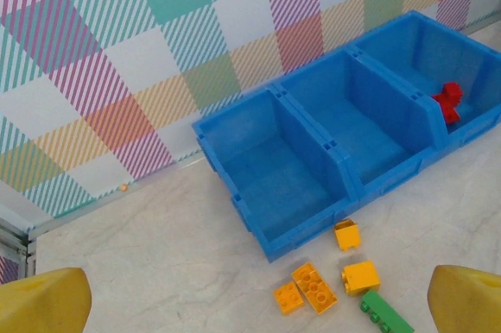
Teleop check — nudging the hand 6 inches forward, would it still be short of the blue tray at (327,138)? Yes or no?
Yes
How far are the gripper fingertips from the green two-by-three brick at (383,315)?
I'd put it at 37.9 centimeters.
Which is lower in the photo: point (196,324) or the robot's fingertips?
In the photo, point (196,324) appears lower than the robot's fingertips.
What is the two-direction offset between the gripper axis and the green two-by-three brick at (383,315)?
It's 15.4 centimeters right and 27.5 centimeters down.
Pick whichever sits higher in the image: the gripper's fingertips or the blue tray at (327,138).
In the image, the blue tray at (327,138) appears higher than the gripper's fingertips.
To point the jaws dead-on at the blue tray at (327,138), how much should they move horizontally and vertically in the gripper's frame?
You'd move 10.2 centimeters right and 11.3 centimeters down.
